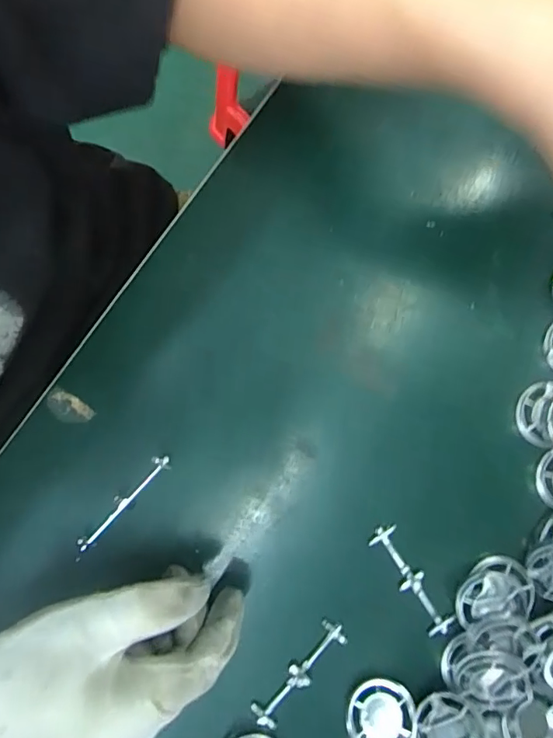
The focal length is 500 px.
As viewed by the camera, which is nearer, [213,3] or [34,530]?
[213,3]

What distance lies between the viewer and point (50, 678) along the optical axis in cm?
22.6

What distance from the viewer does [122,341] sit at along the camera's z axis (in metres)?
0.321

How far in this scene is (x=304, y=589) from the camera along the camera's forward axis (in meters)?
0.315

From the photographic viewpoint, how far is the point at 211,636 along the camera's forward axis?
0.829 ft

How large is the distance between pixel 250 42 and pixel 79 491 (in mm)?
277

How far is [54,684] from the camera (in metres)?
0.225

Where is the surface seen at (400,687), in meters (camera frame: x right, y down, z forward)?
(0.073, 0.187, 0.291)

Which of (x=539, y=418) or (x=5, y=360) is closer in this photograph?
(x=539, y=418)

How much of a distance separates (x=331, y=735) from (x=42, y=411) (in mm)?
262

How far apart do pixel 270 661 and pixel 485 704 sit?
124 millimetres

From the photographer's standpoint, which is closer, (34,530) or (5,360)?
(34,530)

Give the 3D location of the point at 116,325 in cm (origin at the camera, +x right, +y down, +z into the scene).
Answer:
(-10.3, -2.8, 32.0)

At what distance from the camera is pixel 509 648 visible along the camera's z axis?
28.1 cm

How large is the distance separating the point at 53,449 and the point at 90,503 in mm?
41

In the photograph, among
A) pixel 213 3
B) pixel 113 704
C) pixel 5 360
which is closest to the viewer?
pixel 113 704

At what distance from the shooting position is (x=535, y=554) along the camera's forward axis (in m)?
0.301

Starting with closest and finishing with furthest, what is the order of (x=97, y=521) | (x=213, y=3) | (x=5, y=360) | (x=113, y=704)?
(x=113, y=704), (x=213, y=3), (x=97, y=521), (x=5, y=360)

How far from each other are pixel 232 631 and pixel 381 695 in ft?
0.344

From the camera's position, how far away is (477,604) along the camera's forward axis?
29.1 cm

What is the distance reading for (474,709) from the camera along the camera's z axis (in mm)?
281

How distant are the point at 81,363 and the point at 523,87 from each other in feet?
0.908

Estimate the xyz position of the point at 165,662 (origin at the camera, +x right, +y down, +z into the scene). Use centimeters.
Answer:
(-5.4, 14.2, 24.0)
